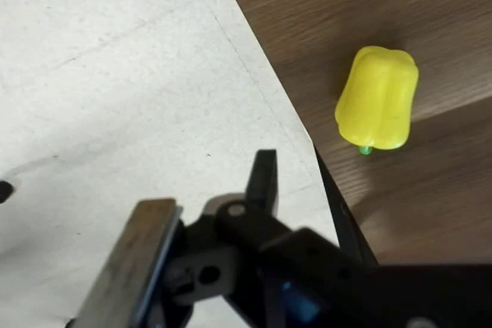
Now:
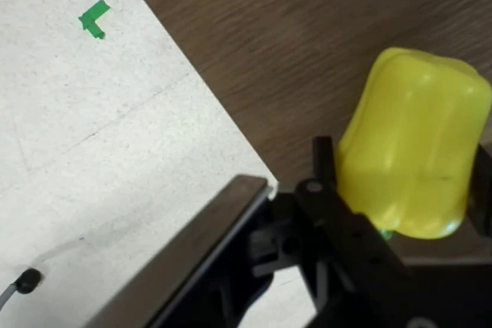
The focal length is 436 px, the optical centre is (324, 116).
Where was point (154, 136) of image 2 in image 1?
[134, 67]
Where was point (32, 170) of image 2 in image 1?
[9, 87]
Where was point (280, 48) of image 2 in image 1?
[319, 39]
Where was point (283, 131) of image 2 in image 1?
[312, 92]
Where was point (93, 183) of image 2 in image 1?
[71, 105]
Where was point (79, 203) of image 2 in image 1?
[55, 123]
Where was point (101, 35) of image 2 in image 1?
out of view
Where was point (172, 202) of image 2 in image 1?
[147, 129]
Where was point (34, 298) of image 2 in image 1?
[6, 208]
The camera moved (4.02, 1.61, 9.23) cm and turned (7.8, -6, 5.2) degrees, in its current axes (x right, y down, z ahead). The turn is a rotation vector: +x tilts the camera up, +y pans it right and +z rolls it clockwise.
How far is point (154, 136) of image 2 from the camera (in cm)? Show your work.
Same point in image 1: (134, 67)
Lens distortion: small
With the camera's turn undone = (134, 67) rotated by (-7.8, 6, -5.2) degrees = (186, 142)
Parallax in x = 186 - 154 = 32 px
Pixels from centre = 186 - 324 = -138 px
Depth = (focal length * move right - pixels from centre * move ahead) / parallax = (436 * 4.02 - (-138) * 9.23) / 32 = (1752.72 - (-1273.74)) / 32 = 3026.46 / 32 = 94.6 cm
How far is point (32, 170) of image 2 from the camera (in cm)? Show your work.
Same point in image 1: (9, 87)
Lens distortion: small
With the camera's turn undone = (9, 87) rotated by (-7.8, 6, -5.2) degrees = (74, 171)
Parallax in x = 74 - 32 = 42 px
Pixels from centre = 74 - 324 = -250 px
Depth = (focal length * move right - pixels from centre * move ahead) / parallax = (436 * 4.02 - (-250) * 9.23) / 42 = (1752.72 - (-2307.5)) / 42 = 4060.22 / 42 = 96.7 cm
